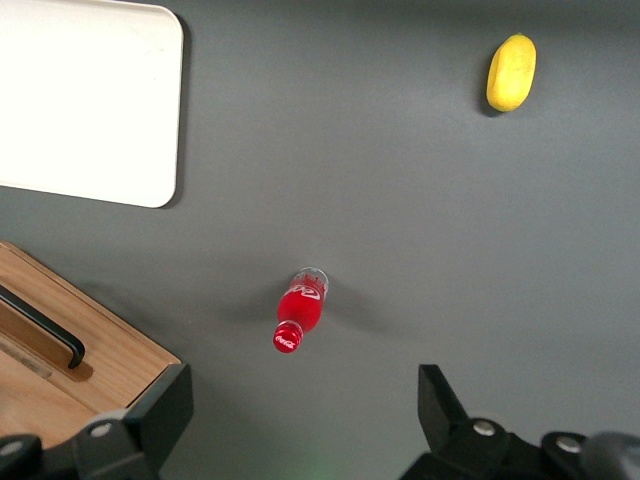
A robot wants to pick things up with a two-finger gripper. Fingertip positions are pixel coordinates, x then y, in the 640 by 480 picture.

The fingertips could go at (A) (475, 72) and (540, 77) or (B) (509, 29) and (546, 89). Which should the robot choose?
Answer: A

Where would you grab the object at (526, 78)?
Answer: [[476, 69], [538, 82]]

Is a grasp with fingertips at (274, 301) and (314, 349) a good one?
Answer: Yes

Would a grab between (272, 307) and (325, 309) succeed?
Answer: No

